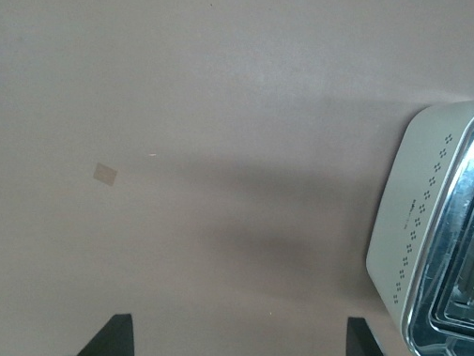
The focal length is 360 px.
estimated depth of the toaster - 30.2 cm
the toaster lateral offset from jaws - right 17.8 cm
